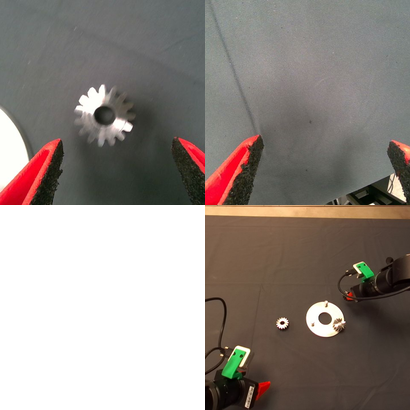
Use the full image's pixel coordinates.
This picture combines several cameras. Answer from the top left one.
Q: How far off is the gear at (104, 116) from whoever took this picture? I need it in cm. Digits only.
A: 13.9
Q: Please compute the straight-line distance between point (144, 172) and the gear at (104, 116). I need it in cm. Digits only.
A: 5.9
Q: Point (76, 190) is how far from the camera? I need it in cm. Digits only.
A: 13.9
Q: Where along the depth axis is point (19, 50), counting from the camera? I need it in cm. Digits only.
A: 13.7
